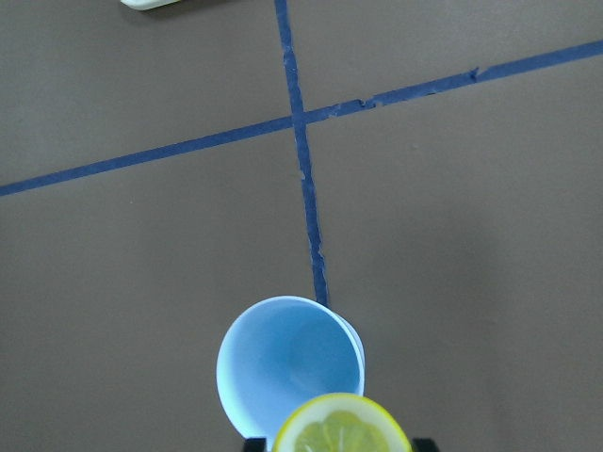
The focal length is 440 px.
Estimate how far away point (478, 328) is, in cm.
27.7
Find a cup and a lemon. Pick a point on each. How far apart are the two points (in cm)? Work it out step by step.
Cup: at (289, 352), depth ≈ 29.7 cm
Lemon: at (334, 423), depth ≈ 15.3 cm
Offset in the image plane ≈ 2.6 cm
Depth offset = 29.7 - 15.3 = 14.4 cm
Straight-line distance = √(offset in the image plane² + depth offset²) = √(2.6² + 14.4²) = 14.6 cm
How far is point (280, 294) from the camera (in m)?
0.315
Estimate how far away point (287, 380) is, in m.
0.287
